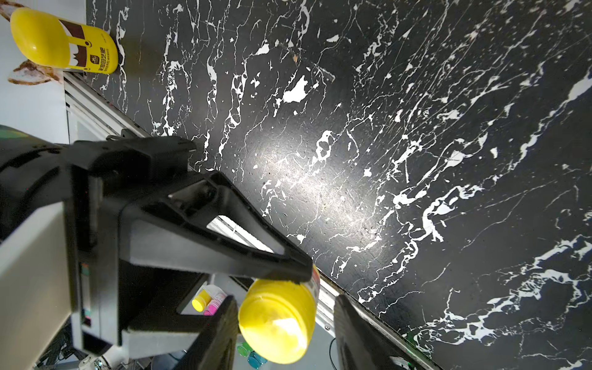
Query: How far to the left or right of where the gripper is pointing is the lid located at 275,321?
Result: 0.6cm left
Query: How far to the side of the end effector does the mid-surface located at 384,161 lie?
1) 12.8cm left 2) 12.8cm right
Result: 2
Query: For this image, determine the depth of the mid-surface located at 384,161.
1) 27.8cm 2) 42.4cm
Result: 1
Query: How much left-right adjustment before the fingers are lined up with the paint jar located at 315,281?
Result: 1.3cm right
